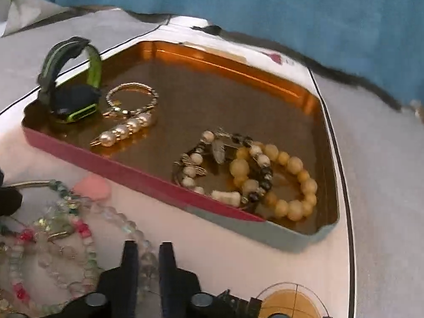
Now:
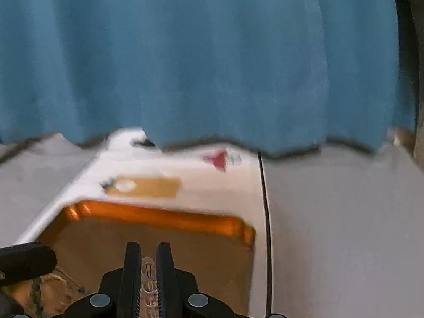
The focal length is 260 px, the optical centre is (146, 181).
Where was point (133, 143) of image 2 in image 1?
[194, 28]
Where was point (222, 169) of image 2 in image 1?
[279, 63]
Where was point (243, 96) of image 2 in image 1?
[310, 14]
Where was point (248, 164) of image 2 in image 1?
[300, 68]
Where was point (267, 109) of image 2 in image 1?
[327, 29]
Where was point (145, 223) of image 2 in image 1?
[220, 71]
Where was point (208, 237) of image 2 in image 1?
[277, 94]
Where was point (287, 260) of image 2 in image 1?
[341, 130]
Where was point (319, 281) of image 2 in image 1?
[366, 152]
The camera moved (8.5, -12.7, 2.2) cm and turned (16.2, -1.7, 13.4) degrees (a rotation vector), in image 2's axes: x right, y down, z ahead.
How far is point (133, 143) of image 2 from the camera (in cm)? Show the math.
In image 1: (194, 28)
Lens distortion: too large to triangulate
Depth ≈ 55.9 cm
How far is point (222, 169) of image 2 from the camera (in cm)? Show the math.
In image 1: (279, 63)
Lens distortion: too large to triangulate
Depth ≈ 40.9 cm
